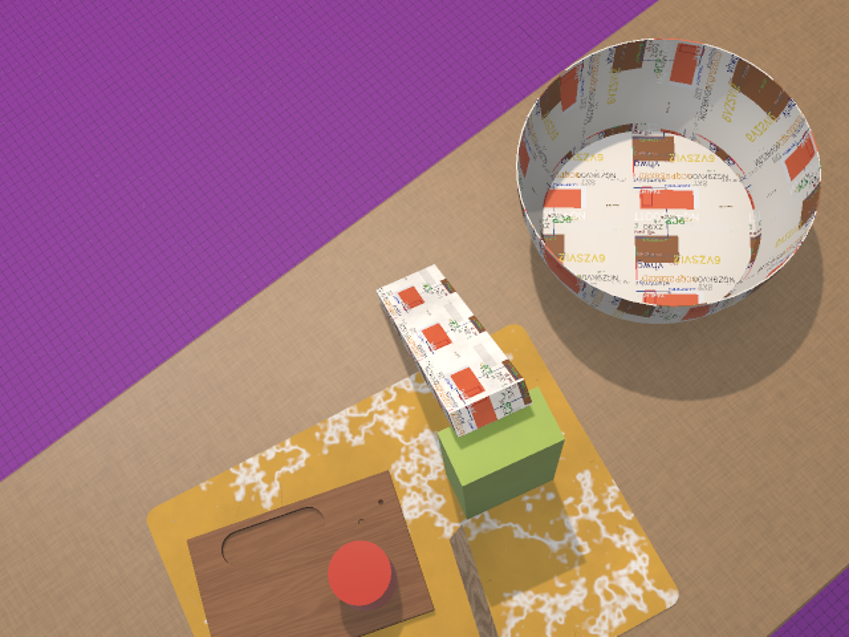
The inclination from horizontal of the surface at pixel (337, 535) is 0 deg.
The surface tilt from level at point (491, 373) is 43 deg.
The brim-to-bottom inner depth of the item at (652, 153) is 109 mm.
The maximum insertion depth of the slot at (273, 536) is 6 mm.
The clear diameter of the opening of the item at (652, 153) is 242 mm.
